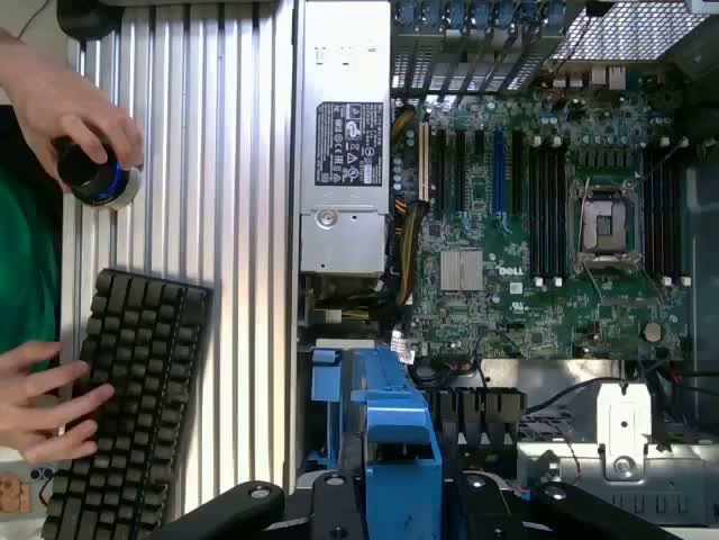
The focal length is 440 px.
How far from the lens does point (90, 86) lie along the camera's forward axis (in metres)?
0.474

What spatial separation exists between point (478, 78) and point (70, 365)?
0.493 metres

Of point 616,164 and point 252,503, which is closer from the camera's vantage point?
point 252,503

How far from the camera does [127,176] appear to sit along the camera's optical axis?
0.475 metres

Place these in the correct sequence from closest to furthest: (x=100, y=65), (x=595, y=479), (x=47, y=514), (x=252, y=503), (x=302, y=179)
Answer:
1. (x=252, y=503)
2. (x=302, y=179)
3. (x=595, y=479)
4. (x=47, y=514)
5. (x=100, y=65)

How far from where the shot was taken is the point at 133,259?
49.6 centimetres

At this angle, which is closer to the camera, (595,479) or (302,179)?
(302,179)

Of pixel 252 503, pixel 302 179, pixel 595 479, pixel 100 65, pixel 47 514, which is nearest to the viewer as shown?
pixel 252 503

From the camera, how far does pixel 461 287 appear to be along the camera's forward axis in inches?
18.12

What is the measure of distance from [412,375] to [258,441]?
0.190 metres

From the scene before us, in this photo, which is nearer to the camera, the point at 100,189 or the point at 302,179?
the point at 302,179

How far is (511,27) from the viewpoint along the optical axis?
14.76 inches

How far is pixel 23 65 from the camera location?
44.2cm

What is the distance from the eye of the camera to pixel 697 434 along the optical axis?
1.292 ft

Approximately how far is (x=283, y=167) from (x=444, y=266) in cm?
21.1

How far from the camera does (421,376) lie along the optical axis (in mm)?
467

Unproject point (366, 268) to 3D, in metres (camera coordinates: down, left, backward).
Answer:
(-0.005, -0.006, -0.327)

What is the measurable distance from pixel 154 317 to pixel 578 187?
467 mm

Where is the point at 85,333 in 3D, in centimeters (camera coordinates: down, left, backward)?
(6.5, 30.5, -49.0)

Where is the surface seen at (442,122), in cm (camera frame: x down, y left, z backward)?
(-16.5, -9.0, -47.5)

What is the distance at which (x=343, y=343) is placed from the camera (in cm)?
33.5

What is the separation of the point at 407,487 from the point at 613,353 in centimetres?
44.4

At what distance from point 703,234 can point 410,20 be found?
368mm
